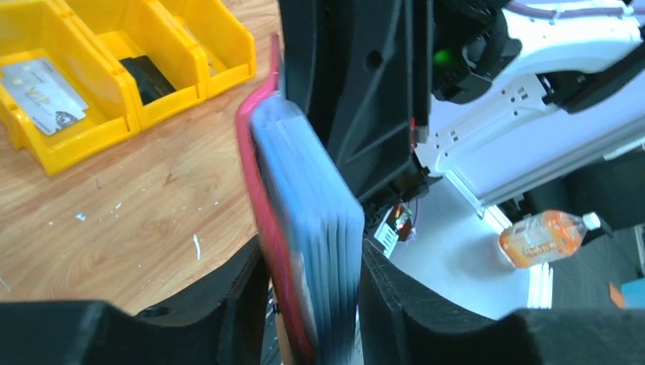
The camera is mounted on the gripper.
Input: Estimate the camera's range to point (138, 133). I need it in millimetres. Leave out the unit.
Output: 495
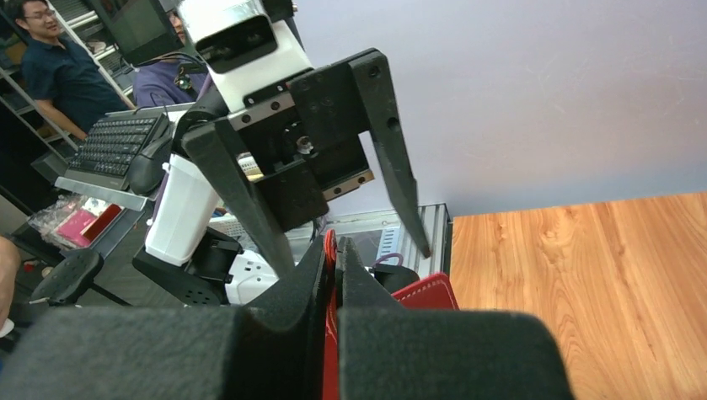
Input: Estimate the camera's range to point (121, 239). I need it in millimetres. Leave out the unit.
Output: 3103
